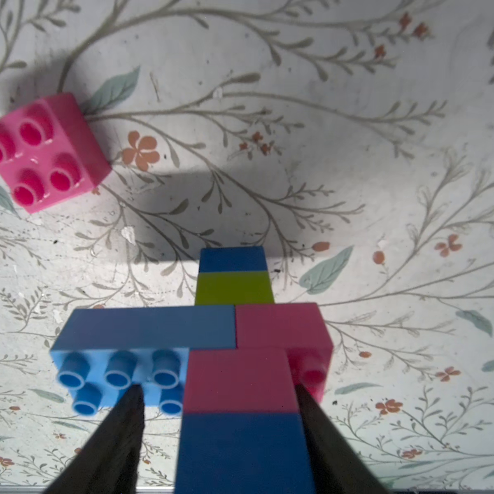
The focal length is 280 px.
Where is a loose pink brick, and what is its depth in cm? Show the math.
Location: (40, 152)
Opposite edges: (1, 176), (91, 131)
Size in pixels = √((91 − 1)² + (176 − 131)²) = 101 px
Real size ≈ 3.6 cm
Distance from the camera = focal length × real size ÷ size in pixels = 280 × 3.6 ÷ 101 = 10.0 cm
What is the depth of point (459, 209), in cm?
12.8
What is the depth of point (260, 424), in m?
0.071
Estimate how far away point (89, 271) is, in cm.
14.9
